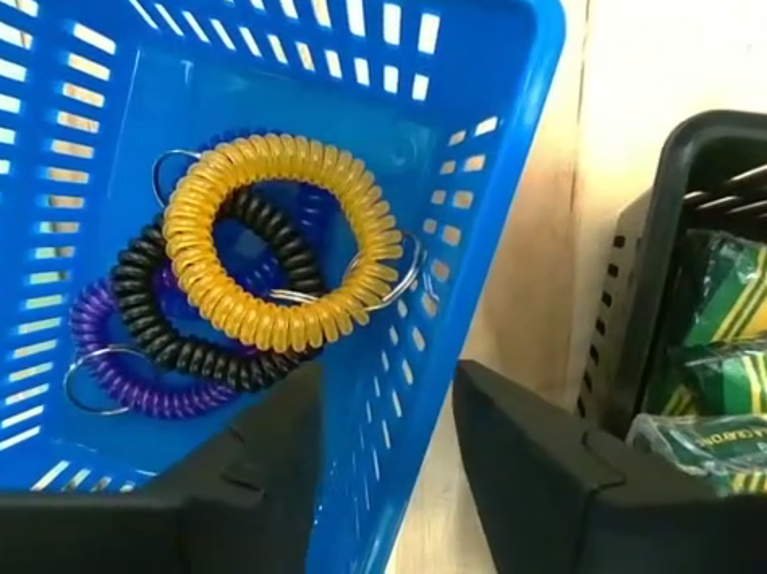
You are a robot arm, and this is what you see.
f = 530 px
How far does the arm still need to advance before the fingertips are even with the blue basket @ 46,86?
1.4 in

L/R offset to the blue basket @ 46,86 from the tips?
3.2 in to the left

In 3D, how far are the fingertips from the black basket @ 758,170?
3.0 in

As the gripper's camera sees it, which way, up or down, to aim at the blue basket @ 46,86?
up

